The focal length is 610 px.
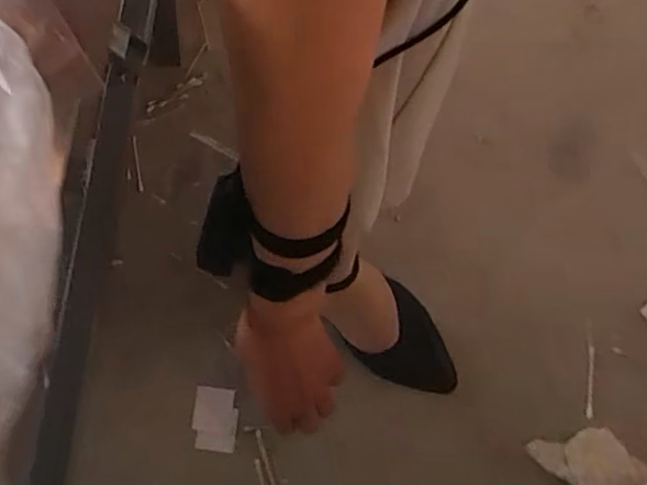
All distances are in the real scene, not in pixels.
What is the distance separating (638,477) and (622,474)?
0.048ft

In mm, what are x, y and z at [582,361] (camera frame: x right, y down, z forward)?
(267, 120, 715)

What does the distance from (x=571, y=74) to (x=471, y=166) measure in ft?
0.598

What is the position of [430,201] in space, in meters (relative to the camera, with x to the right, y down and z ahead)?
(0.131, -0.056, 0.800)

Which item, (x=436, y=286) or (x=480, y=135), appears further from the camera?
(x=480, y=135)

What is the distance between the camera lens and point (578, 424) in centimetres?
68.3

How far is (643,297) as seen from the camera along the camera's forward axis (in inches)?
29.44

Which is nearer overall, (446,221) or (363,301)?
(363,301)

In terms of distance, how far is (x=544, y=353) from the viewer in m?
0.718

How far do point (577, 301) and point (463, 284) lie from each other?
120 mm

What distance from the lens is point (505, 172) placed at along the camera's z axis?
81.7 centimetres

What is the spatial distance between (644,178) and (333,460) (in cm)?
48.7

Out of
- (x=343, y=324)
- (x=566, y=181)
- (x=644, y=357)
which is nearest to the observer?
(x=343, y=324)

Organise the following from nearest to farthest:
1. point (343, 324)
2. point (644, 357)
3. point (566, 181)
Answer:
point (343, 324), point (644, 357), point (566, 181)

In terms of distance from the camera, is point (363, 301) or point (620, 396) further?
point (620, 396)

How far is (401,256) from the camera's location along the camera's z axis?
2.507ft

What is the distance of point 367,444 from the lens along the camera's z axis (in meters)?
0.665

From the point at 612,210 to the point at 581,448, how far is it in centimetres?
27.3

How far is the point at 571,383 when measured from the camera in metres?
0.708

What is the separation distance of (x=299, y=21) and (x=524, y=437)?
55.6 centimetres

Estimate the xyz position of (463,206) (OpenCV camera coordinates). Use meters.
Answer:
(0.170, -0.049, 0.800)

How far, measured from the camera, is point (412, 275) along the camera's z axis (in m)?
0.756

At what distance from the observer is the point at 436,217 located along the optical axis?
79.0 centimetres
